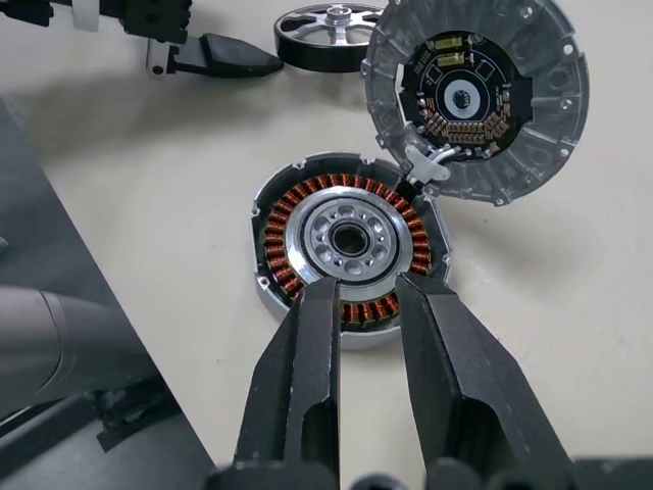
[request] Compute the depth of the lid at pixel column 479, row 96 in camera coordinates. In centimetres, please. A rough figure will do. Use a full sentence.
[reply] The camera sees the lid at pixel column 479, row 96 at a depth of 15 centimetres.
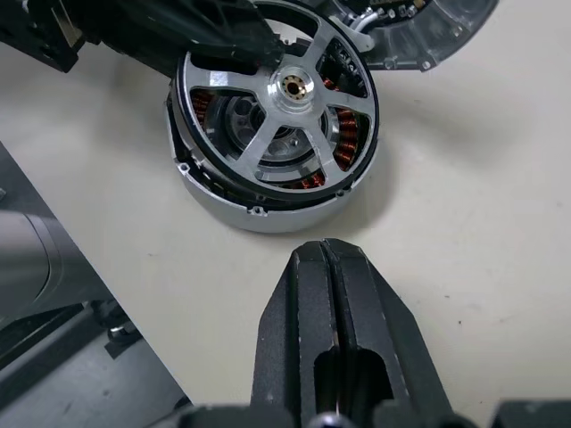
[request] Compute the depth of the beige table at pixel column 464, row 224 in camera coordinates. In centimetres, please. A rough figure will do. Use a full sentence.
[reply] The camera sees the beige table at pixel column 464, row 224 at a depth of 16 centimetres.
